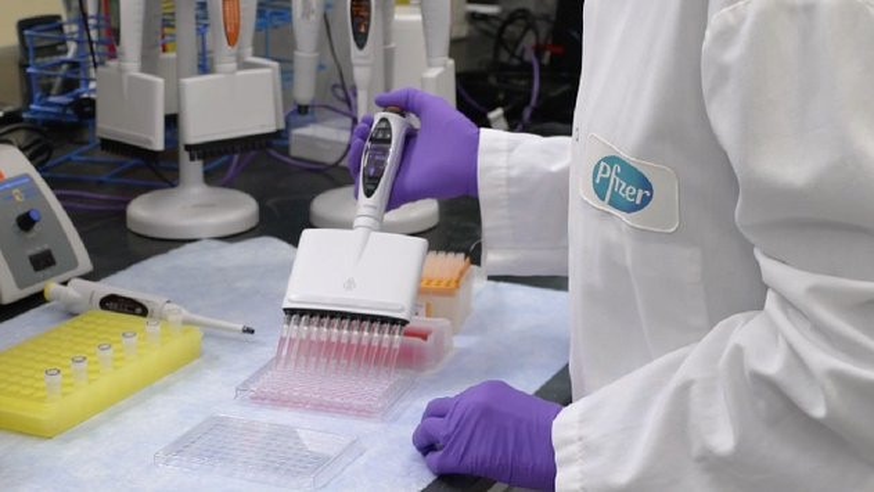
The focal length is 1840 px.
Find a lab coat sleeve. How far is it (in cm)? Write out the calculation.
Position in the image: (524, 203)
Endpoints: (520, 133), (528, 275)
Span in the image = √((528 − 520)² + (275 − 133)²) = 142 px
Real span ≈ 13.3 cm
Depth = focal length × real span ÷ span in the image = 1840 × 13.3 ÷ 142 = 172.3 cm
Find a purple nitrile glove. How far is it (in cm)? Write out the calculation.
Position in the image: (427, 150)
Endpoints: (364, 117), (475, 179)
Span in the image = √((475 − 364)² + (179 − 117)²) = 127 px
Real span ≈ 12.1 cm
Depth = focal length × real span ÷ span in the image = 1840 × 12.1 ÷ 127 = 175.3 cm
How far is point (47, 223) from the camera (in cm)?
190.0
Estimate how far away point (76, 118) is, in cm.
234.2
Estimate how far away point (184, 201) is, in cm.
212.5
